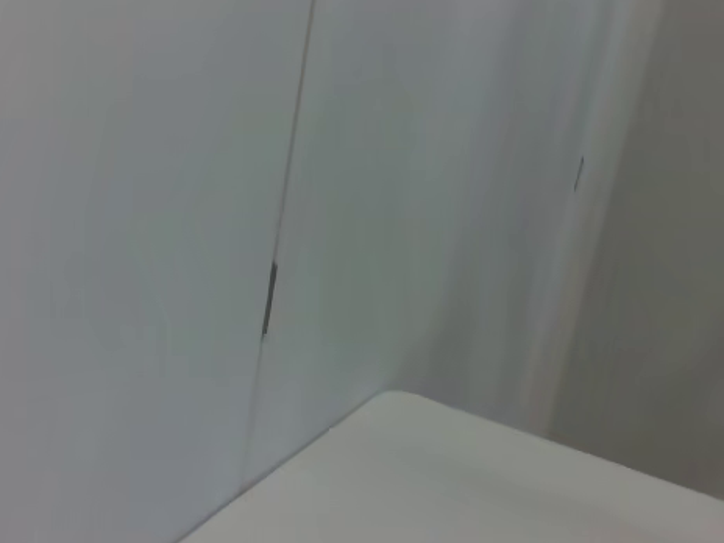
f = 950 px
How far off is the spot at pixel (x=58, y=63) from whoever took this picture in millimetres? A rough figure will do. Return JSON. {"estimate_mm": 312}
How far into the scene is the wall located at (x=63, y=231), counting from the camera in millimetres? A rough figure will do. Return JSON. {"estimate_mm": 336}
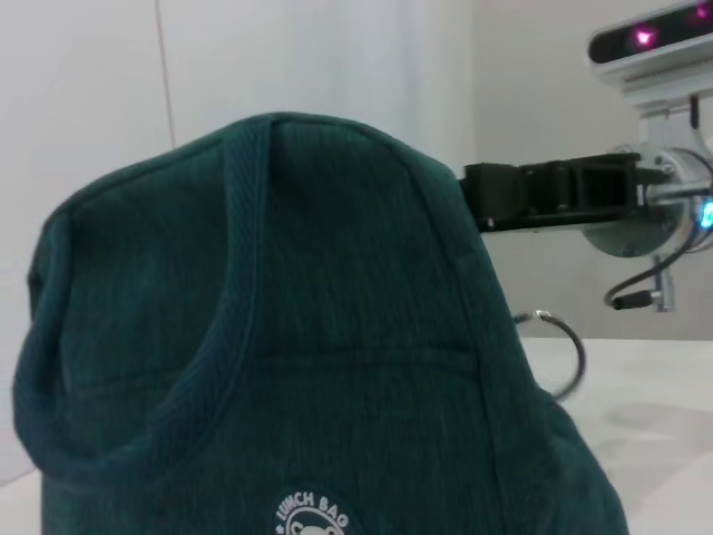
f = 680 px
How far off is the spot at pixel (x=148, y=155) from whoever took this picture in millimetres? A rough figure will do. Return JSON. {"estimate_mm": 583}
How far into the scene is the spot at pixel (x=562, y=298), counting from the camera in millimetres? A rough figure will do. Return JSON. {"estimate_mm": 1605}
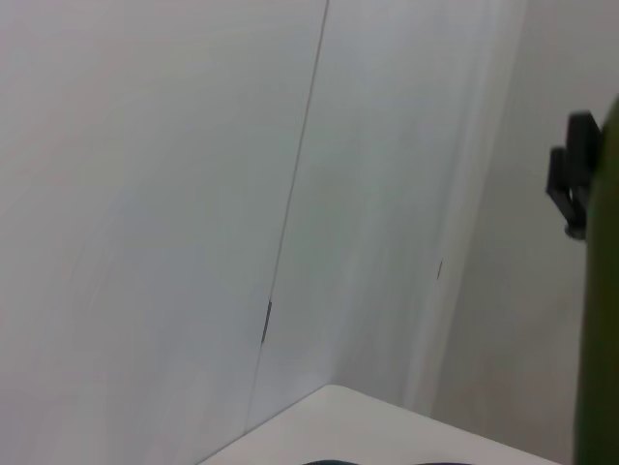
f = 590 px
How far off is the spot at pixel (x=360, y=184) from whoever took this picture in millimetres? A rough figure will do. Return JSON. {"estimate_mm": 728}
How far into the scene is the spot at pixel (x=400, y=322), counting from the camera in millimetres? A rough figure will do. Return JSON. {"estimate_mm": 1078}
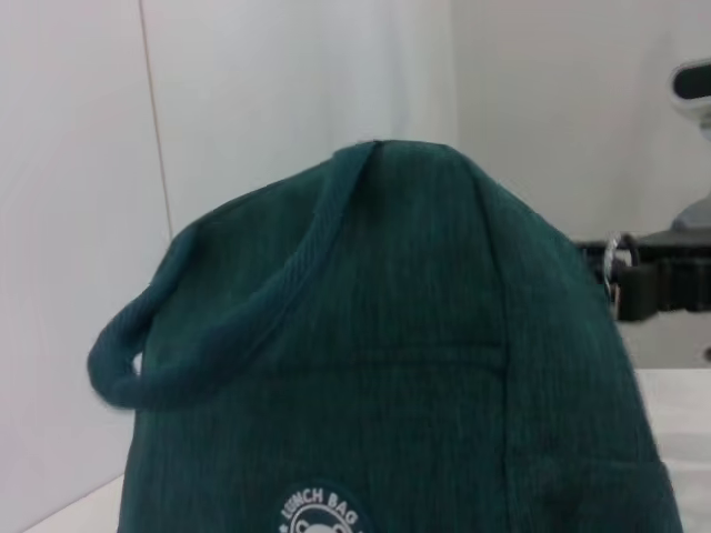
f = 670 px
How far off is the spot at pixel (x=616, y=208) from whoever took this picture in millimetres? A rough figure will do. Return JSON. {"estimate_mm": 1534}
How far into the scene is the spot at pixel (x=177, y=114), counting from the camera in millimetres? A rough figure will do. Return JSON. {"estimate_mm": 620}
